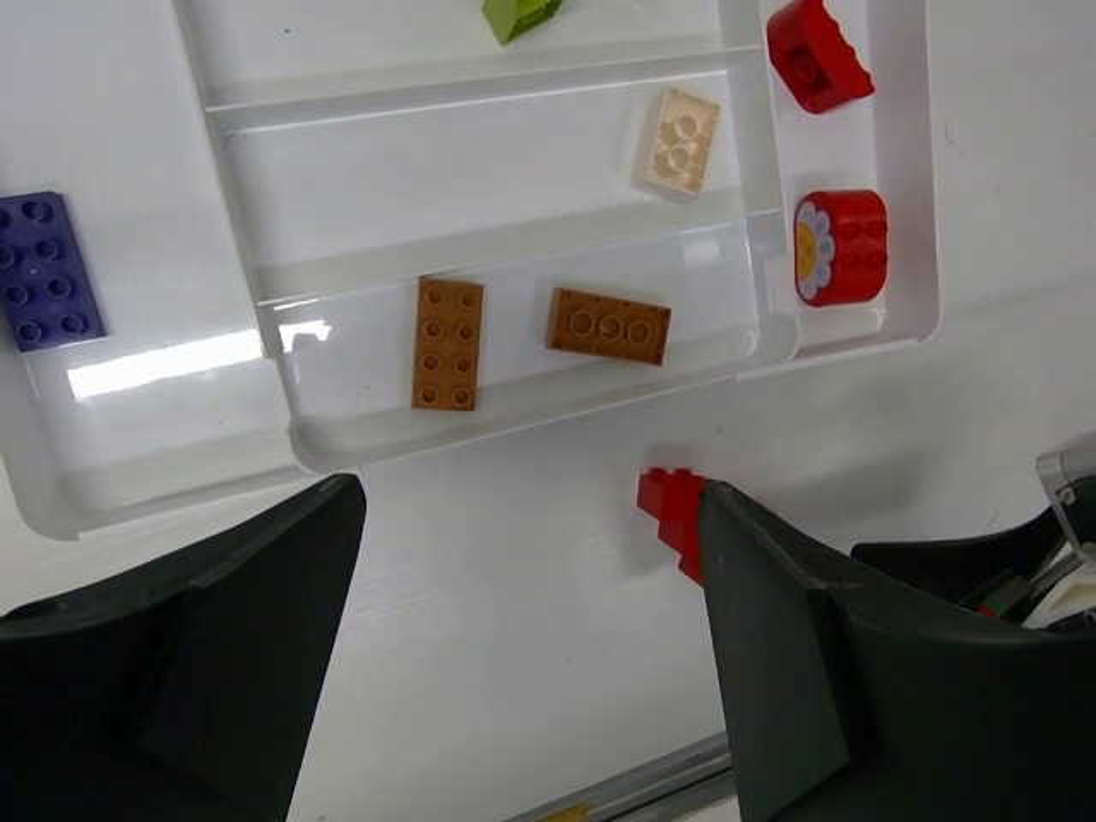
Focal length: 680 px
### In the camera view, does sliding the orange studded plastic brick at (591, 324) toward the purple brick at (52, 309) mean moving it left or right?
Left.

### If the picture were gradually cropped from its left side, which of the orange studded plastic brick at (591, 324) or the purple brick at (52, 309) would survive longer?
The orange studded plastic brick.

